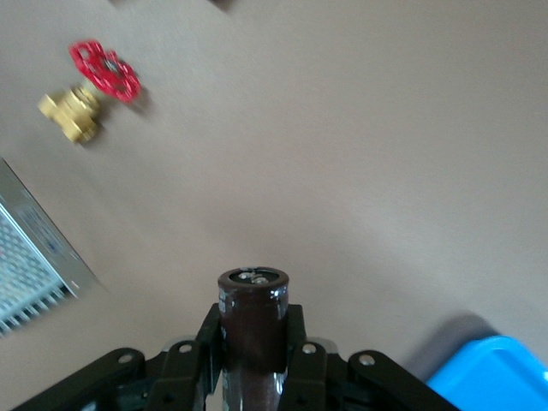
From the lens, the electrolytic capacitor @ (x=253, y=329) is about 13.0cm away.
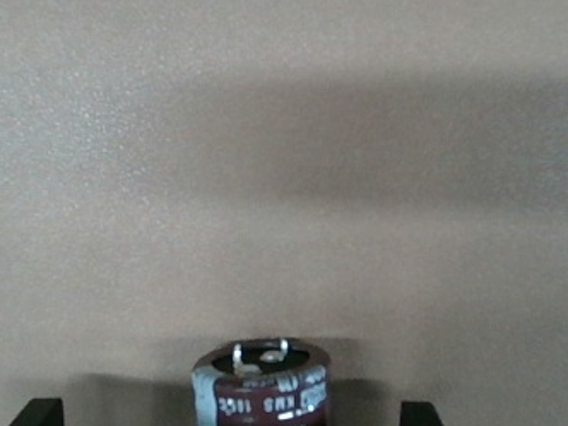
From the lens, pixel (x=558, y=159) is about 15.1cm away.
